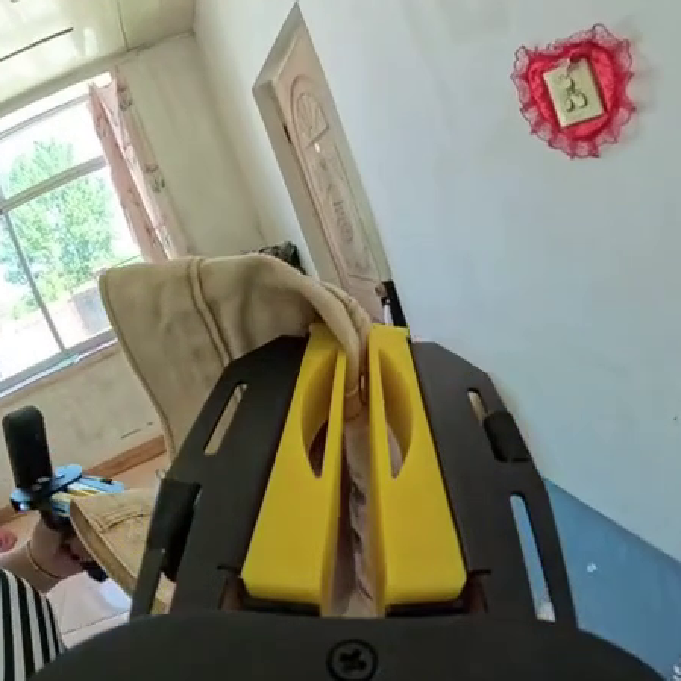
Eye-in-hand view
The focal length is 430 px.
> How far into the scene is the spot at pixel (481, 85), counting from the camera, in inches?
It's about 31.2 inches away.
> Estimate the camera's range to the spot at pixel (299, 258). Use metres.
Depth: 2.830 metres.
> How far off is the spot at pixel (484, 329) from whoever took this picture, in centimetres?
122.6 centimetres, roughly.
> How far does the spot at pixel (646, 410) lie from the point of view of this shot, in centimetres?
About 75.5 centimetres.
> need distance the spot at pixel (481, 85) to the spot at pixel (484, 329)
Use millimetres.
Close to 689 millimetres.
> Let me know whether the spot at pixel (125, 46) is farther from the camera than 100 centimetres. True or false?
True.
